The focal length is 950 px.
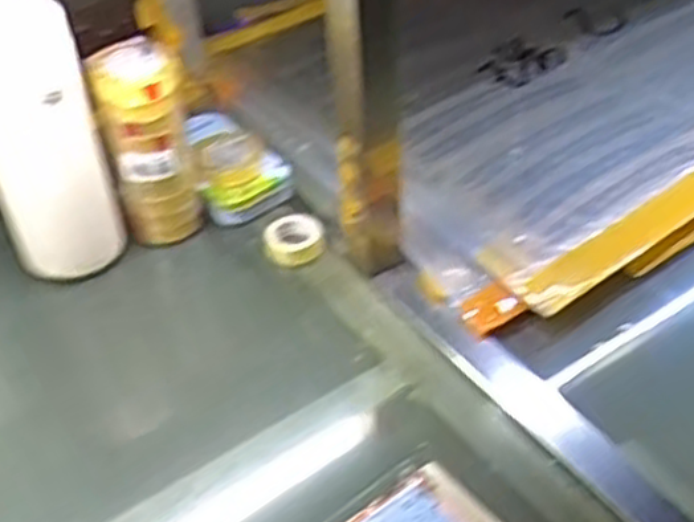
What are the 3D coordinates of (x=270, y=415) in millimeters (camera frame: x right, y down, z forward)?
(-44, 92, 570)

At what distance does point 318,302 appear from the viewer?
651 millimetres

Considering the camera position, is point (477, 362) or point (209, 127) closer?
point (477, 362)

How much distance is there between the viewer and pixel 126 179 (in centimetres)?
64.4

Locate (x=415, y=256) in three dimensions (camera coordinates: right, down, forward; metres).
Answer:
(0.048, -0.003, 0.656)

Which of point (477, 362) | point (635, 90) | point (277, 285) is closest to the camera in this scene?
point (477, 362)

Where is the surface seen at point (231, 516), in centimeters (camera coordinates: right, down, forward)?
(-6.2, 13.8, 51.7)

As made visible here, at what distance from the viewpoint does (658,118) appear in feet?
2.440

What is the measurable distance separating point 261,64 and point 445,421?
0.393 metres

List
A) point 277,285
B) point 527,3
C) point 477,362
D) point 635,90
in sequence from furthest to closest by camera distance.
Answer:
point 527,3 → point 635,90 → point 277,285 → point 477,362

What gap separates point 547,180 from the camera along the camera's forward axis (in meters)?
0.701

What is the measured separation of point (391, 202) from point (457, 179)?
0.091 m

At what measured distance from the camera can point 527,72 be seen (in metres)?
0.812

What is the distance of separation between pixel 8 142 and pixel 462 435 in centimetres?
32.3

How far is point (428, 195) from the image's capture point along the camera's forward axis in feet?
2.255

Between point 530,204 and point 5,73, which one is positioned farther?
point 530,204

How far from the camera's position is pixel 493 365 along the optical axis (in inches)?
23.54

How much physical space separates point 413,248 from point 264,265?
0.351ft

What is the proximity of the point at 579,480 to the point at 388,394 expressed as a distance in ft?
0.420

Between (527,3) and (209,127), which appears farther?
(527,3)

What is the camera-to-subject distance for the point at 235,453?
55.1cm

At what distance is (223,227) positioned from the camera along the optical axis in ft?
2.267

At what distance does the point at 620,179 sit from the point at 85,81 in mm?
378
